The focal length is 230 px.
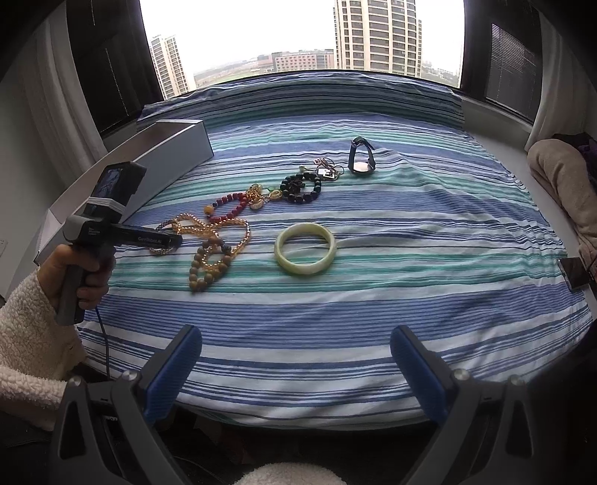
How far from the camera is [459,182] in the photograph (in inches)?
14.45

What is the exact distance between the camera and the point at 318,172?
39.3 centimetres

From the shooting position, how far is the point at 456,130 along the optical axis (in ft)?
1.812

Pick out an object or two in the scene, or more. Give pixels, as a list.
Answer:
- blown-out window (298, 33)

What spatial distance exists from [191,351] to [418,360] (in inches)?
4.31

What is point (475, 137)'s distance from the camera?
533mm

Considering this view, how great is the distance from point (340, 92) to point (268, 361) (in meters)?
0.735

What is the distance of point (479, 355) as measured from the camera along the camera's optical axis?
179 millimetres

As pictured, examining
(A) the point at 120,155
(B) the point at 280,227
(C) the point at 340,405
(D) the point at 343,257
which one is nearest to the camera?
(C) the point at 340,405

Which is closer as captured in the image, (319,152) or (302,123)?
(319,152)

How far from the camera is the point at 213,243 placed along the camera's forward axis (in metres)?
0.310

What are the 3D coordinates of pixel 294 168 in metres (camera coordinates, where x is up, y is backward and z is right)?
(0.174, -0.422, -0.002)

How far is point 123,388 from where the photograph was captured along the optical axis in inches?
2.27

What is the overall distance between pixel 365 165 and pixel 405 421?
410 mm

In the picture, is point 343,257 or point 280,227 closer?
point 343,257

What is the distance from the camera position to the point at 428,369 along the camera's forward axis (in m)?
0.075

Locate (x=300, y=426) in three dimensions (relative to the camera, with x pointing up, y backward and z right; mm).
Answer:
(-163, -178, 5)

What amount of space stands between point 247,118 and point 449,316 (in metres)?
0.752
